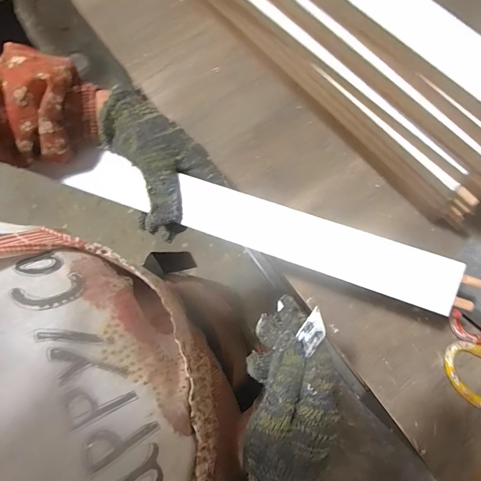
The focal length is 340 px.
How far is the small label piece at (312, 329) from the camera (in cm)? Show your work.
Edges: (317, 306), (306, 357)
Actual size ≈ 3.6 cm
Size in pixels = √((317 - 306)² + (357 - 306)²) = 52 px
Distance from the camera = focal length × actual size / size in pixels = 340 × 3.6 / 52 = 23.5 cm
